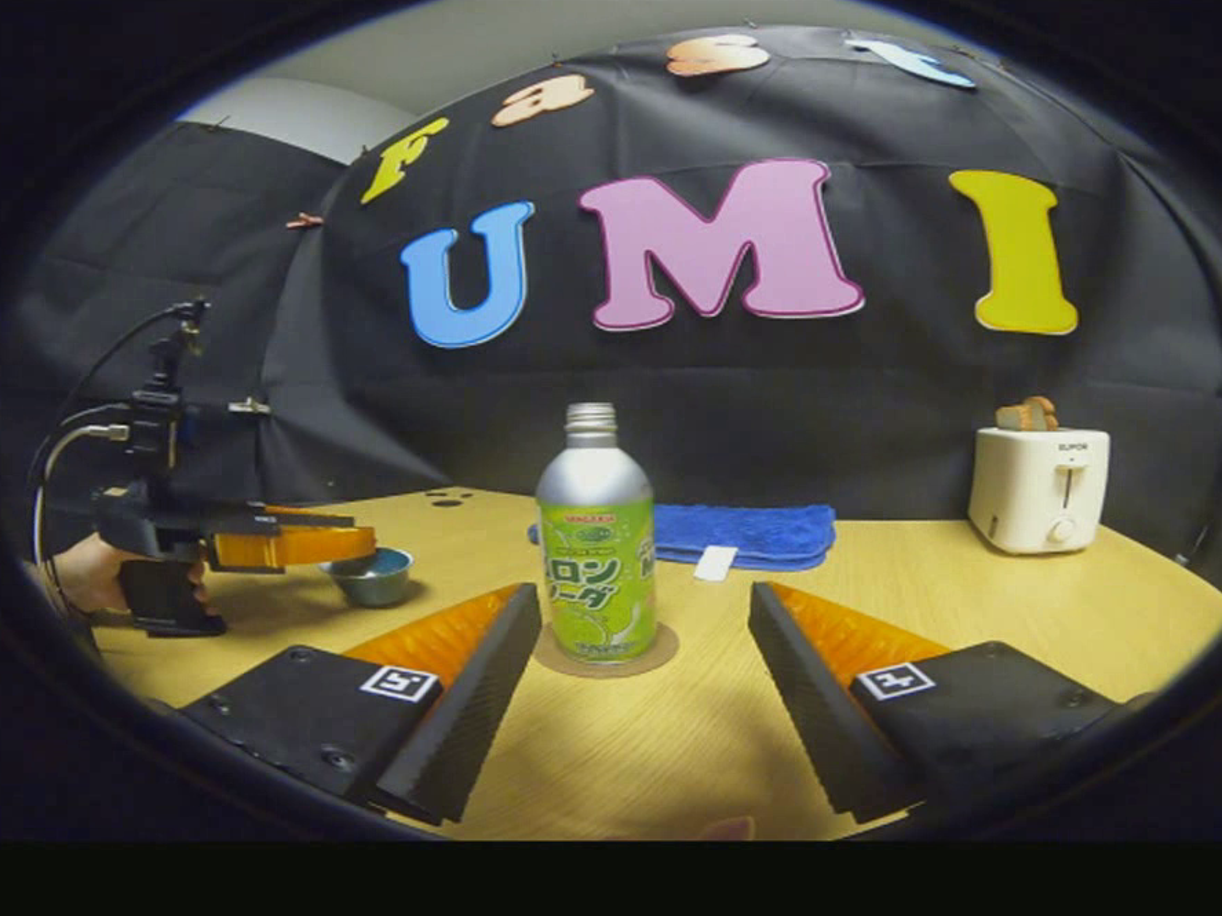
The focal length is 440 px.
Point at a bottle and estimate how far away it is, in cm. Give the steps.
Location: (594, 491)
Edges: (539, 535), (653, 530)
Apparent span = sqrt((653 - 539)**2 + (535 - 530)**2) = 114 px
Real span ~ 6.4 cm
Depth = focal length * real span / apparent span = 440 * 6.4 / 114 = 24.7 cm
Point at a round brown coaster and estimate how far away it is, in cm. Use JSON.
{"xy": [661, 652], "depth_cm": 26.6}
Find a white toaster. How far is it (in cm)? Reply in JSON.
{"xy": [1022, 470], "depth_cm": 30.8}
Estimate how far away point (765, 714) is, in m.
0.188
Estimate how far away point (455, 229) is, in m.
0.633
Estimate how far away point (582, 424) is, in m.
0.244
